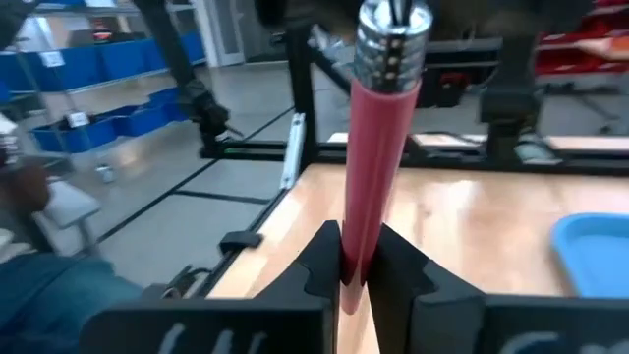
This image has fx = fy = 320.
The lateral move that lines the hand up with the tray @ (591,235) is 315 mm to the right.
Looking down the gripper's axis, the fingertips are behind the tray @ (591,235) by 232 mm.
